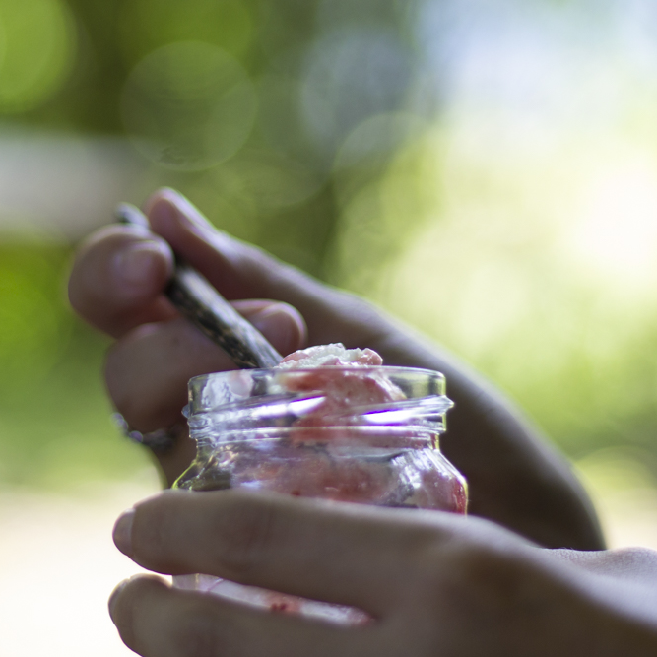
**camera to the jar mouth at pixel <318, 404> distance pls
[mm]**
199

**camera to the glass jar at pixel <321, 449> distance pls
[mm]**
199

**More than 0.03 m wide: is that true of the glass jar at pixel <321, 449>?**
yes

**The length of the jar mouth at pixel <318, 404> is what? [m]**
0.053

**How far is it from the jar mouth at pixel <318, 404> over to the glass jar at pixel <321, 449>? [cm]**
0.9

